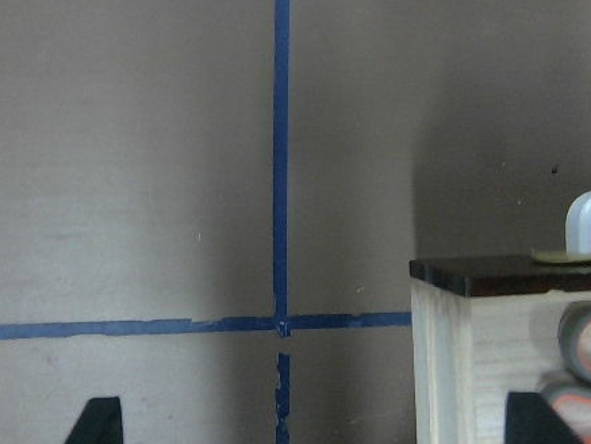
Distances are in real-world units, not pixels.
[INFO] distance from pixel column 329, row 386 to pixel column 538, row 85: 0.258 m
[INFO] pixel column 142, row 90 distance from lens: 0.409 m
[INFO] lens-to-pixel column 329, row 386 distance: 0.456 m
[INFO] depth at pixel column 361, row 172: 0.437 m
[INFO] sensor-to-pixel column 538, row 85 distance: 0.445 m
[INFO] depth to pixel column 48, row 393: 0.430 m
